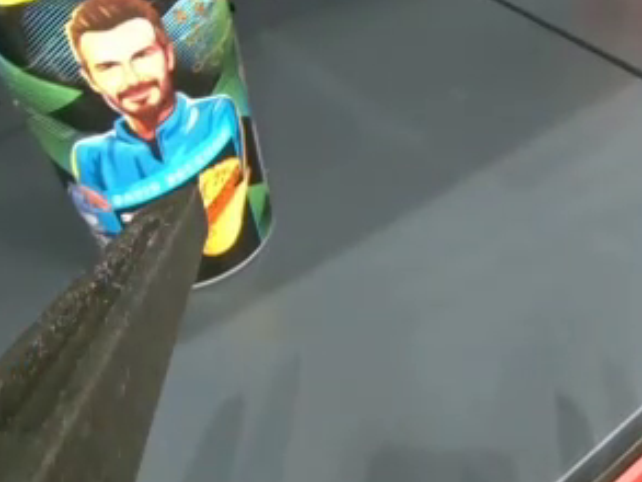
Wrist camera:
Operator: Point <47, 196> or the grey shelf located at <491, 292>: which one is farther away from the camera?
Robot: point <47, 196>
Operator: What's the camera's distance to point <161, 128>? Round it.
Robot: 25 centimeters
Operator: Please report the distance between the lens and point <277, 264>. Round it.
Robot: 30 centimeters
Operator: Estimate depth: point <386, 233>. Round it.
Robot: 30 centimeters
